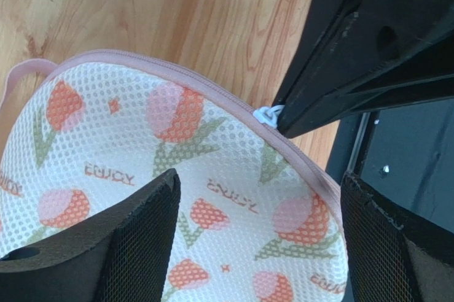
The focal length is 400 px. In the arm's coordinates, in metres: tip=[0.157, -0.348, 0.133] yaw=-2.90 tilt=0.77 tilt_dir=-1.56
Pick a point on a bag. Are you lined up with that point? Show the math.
Bag: pixel (212, 182)
Going straight down, the gripper lands at: (255, 178)
Gap right in the image ≈ -0.016 m
Gap up in the image ≈ -0.004 m
Image right, in the arm's axes = (cos(yaw), sin(yaw)) = (cos(-2.90), sin(-2.90)) = (-0.971, -0.239)
Image up, in the arm's axes = (-sin(yaw), cos(yaw)) = (0.239, -0.971)
Move = gap right * image right + gap up * image up = -0.016 * (-0.971, -0.239) + (-0.004) * (0.239, -0.971) = (0.015, 0.008) m
Goal = tip + move = (0.157, -0.348) + (0.015, 0.008) = (0.172, -0.340) m
Distance to move = sqrt(0.015^2 + 0.008^2) = 0.017 m
Lined up (within 0.02 m)? 0.017 < 0.02, so yes
